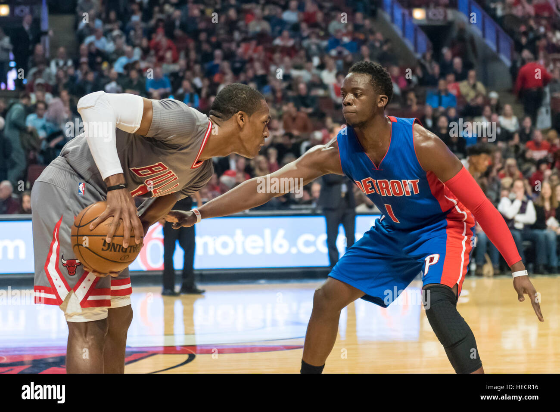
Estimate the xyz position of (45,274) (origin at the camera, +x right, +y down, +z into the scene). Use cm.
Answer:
(-104, 31, 289)

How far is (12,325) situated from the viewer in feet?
20.8

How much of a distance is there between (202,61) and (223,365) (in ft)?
31.9

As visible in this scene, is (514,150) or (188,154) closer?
(188,154)

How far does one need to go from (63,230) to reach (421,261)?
1.74 m

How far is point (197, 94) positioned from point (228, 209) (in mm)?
8873

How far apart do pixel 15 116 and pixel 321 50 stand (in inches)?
258

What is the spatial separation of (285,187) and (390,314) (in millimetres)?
3558

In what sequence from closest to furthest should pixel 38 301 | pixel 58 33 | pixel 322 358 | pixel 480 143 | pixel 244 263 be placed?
pixel 38 301 < pixel 322 358 < pixel 244 263 < pixel 480 143 < pixel 58 33

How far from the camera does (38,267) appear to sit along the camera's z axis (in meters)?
2.91

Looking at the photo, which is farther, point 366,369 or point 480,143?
point 480,143

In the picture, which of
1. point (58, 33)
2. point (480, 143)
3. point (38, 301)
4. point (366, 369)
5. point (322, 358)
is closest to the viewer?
point (38, 301)

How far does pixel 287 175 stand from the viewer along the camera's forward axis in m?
3.56

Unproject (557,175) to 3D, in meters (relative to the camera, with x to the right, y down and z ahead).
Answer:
(4.57, -0.51, 10.74)

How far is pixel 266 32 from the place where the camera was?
1405 cm

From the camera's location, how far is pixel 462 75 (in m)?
13.8

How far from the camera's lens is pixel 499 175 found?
1079 cm

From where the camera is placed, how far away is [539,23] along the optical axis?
14.8m

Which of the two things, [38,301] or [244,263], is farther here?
[244,263]

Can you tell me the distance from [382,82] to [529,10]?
13.8m

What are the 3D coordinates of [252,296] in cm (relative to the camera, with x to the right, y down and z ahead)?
(-34, 114, 816)

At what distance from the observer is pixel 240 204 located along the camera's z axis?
11.9ft

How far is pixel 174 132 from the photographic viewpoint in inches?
116
